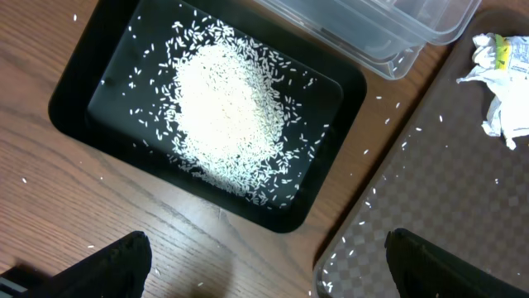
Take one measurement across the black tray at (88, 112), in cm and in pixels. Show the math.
Physical size ~ 27.6 cm
Edges: (81, 35), (336, 155)
Size in pixels = sqrt((336 - 81)**2 + (155 - 35)**2) = 282 px
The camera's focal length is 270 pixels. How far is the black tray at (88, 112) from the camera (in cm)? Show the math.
Depth = focal length * physical size / size in pixels = 270 * 27.6 / 282 = 26.4 cm
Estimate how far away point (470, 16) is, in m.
0.211
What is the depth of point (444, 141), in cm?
31.9
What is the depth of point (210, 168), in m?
0.299
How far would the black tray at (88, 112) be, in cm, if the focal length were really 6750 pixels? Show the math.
Depth = focal length * physical size / size in pixels = 6750 * 27.6 / 282 = 660.6 cm
